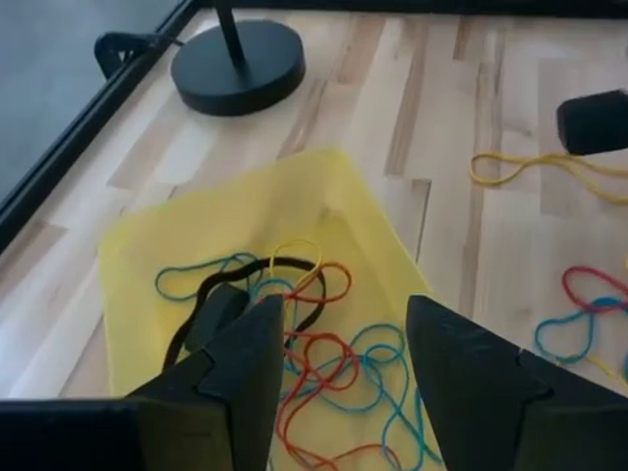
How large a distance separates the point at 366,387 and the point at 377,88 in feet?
1.04

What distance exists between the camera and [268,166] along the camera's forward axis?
1.023ft

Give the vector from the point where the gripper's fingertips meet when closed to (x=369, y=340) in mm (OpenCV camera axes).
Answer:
(29, 52, 181)

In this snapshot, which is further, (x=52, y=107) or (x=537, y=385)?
(x=52, y=107)

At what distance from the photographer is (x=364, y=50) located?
498mm

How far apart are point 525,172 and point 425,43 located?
0.711ft

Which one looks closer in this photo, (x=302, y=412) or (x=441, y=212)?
(x=302, y=412)

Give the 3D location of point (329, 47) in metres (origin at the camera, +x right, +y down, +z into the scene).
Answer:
(0.018, -0.225, 0.510)

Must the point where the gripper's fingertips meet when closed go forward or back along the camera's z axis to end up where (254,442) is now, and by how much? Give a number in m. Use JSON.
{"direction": "back", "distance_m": 0.037}

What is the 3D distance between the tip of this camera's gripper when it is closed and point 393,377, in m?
0.18

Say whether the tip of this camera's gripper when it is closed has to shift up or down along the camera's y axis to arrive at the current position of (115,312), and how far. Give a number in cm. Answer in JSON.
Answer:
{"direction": "down", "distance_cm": 2.8}

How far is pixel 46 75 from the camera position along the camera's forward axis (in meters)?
2.18

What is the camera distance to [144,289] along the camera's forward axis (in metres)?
0.33

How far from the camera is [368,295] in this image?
1.020ft

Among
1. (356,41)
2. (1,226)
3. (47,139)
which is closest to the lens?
(1,226)

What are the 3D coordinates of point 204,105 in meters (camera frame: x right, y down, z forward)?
(-0.117, -0.139, 0.453)

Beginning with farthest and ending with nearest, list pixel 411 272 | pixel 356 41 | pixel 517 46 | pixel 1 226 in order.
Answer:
1. pixel 356 41
2. pixel 517 46
3. pixel 1 226
4. pixel 411 272

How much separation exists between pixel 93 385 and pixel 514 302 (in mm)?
304

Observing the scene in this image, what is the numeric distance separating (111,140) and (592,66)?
0.51 metres

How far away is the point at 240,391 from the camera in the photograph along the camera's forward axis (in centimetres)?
6.2

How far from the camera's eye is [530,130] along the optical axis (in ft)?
1.29

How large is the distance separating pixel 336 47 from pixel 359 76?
0.07 m

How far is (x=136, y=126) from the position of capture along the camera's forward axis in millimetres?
465

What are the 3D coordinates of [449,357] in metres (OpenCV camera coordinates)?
(0.026, 0.023, 0.080)

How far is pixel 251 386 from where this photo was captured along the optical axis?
68mm

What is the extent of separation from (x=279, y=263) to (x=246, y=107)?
209mm
